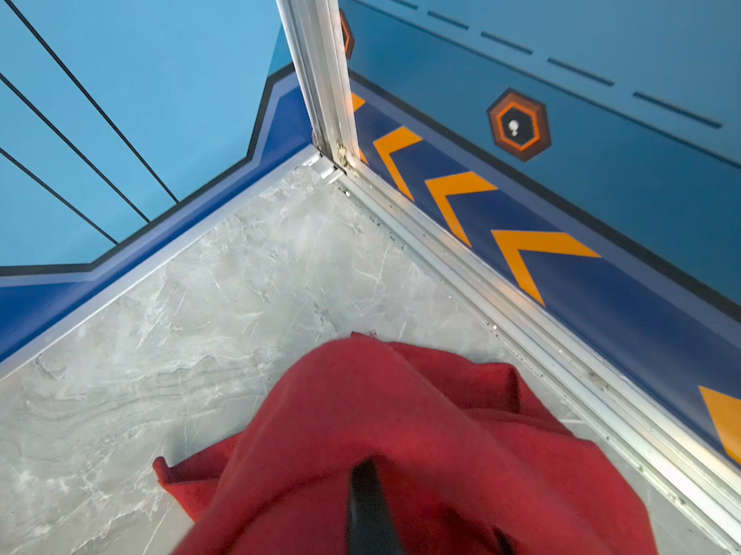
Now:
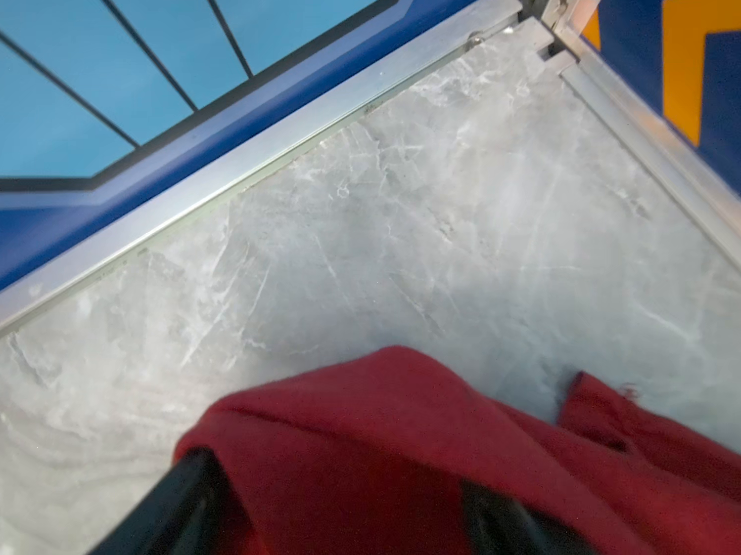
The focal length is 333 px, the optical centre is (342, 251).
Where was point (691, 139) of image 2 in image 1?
[412, 199]
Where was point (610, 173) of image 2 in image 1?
[346, 217]
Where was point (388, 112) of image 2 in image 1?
[248, 208]
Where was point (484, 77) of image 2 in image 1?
[293, 186]
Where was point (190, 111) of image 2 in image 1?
[146, 223]
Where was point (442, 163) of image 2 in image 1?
[272, 226]
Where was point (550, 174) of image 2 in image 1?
[321, 222]
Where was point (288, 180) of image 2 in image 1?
[198, 247]
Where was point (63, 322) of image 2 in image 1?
[68, 344]
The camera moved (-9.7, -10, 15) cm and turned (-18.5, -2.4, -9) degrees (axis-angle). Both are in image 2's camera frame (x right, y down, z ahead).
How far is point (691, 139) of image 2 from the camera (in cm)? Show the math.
Same point in image 1: (412, 199)
Lens distortion: small
Without the rotation = (412, 199) rotated by (18.5, 2.4, 9) degrees = (452, 93)
Shift in x = 452 − 691 = -239 px
Pixels from centre = 452 − 342 = 110 px
Depth = (focal length × move right − pixels from centre × move ahead) ÷ shift = (333 × (-9.7) − 110 × 15) ÷ (-239) = (-3230.1 − 1650) ÷ (-239) = -4880.1 ÷ (-239) = 20.4 cm
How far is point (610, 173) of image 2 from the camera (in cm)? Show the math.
Same point in image 1: (346, 217)
Lens distortion: small
Without the rotation = (346, 217) rotated by (18.5, 2.4, 9) degrees = (376, 103)
Shift in x = 376 − 610 = -234 px
Pixels from centre = 376 − 342 = 34 px
Depth = (focal length × move right − pixels from centre × move ahead) ÷ shift = (333 × (-9.7) − 34 × 15) ÷ (-234) = (-3230.1 − 510) ÷ (-234) = -3740.1 ÷ (-234) = 16.0 cm
